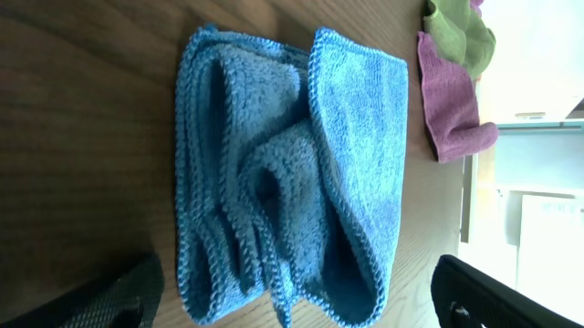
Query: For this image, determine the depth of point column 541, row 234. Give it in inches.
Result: around 85.9 in
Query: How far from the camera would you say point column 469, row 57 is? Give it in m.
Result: around 0.426 m
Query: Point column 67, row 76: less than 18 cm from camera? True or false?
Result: true
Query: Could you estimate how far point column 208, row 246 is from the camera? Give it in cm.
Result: around 9.9 cm
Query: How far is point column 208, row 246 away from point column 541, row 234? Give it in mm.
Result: around 2842 mm
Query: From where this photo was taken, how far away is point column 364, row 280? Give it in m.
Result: around 0.117 m
